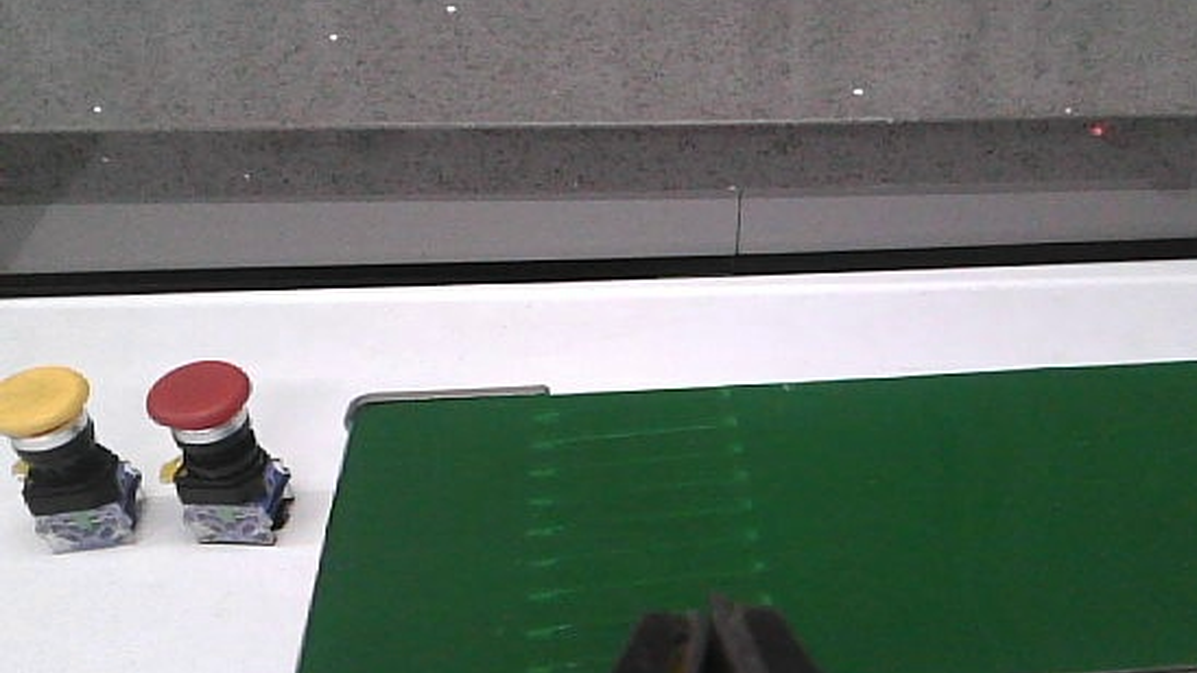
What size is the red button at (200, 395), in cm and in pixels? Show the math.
True size ≈ 3.7 cm
Endpoints: (149, 395), (247, 395)
Size in pixels = 247 - 149 = 98 px
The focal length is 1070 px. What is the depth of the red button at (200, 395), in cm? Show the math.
Depth = focal length · true size / size in pixels = 1070 · 3.7 / 98 = 40.4 cm
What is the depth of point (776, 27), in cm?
64.1
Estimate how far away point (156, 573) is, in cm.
45.1
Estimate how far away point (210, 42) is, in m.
0.61
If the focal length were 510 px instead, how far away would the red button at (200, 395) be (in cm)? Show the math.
Depth = focal length · true size / size in pixels = 510 · 3.7 / 98 = 19.3 cm
